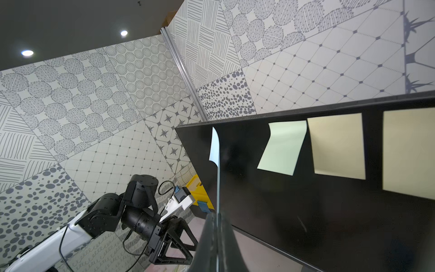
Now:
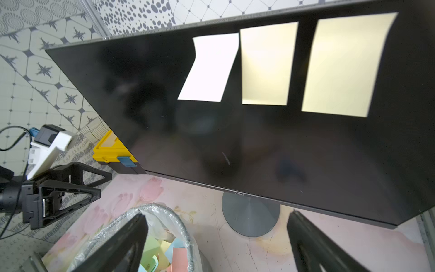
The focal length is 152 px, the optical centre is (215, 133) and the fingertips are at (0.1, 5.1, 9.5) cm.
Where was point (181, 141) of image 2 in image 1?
[251, 194]
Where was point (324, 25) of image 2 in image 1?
[391, 115]
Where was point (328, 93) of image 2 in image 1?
[412, 175]
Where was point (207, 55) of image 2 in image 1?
[280, 136]
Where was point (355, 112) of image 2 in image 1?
out of view
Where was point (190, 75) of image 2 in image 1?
[267, 149]
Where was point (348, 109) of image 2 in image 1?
out of view
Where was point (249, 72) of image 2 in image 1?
[319, 149]
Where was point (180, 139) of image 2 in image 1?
[251, 192]
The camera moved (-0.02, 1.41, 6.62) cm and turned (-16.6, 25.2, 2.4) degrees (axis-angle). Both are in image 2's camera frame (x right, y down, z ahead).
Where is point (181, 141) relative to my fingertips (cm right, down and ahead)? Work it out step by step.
Same point in image 1: (251, 194)
Lens distortion: small
Without the rotation = (251, 194) rotated by (16.6, -25.2, -2.4) degrees = (184, 146)
Shift in y = 146 - 141 = 5 px, too small to triangulate
Depth ≈ 32.0 cm
Right of the camera = (x - centre x) * depth / focal length = (181 - 215) * 32.0 / 152 = -7.2 cm
Down from the camera = (y - centre y) * depth / focal length = (141 - 133) * 32.0 / 152 = 1.7 cm
Offset = (right, down, depth) - fingertips = (-7.2, 1.7, 32.0) - (0.1, 5.1, 9.5) = (-7.3, -3.4, 22.5) cm
Between the fingers? no
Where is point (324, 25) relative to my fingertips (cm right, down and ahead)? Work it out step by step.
Same point in image 1: (391, 115)
Lens distortion: small, but non-square pixels can throw off triangulation
Depth ≈ 13.2 cm
Right of the camera ≈ 9.5 cm
Down from the camera ≈ -8.7 cm
Offset = (right, down, depth) - fingertips = (9.5, -8.7, 13.2) - (0.1, 5.1, 9.5) = (9.4, -13.8, 3.7) cm
Between the fingers? no
